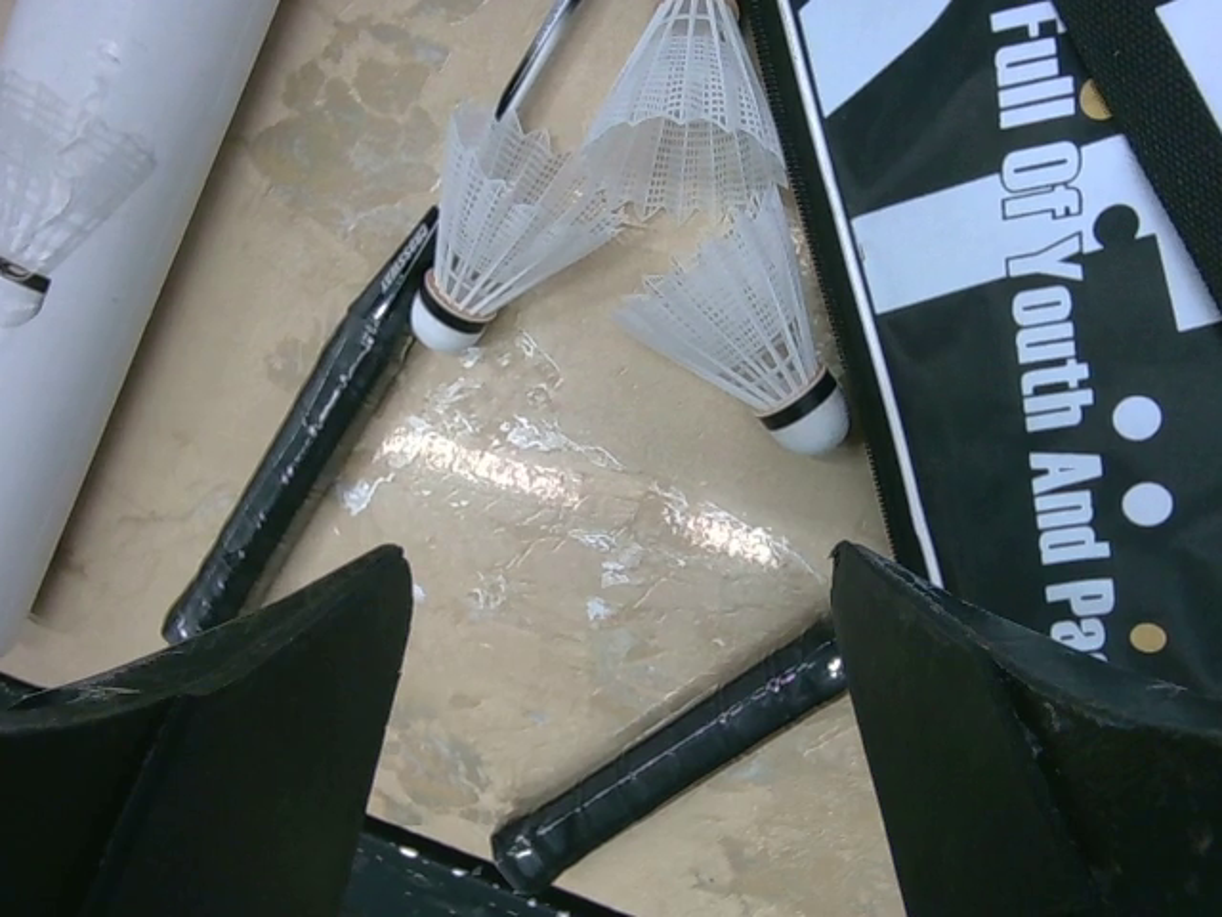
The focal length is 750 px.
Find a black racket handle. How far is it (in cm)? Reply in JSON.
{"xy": [367, 348], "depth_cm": 26.8}
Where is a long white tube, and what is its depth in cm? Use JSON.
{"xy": [159, 67], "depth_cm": 24.2}
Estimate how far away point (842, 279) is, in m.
0.213
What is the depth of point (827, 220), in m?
0.212
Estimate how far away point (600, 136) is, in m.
0.207
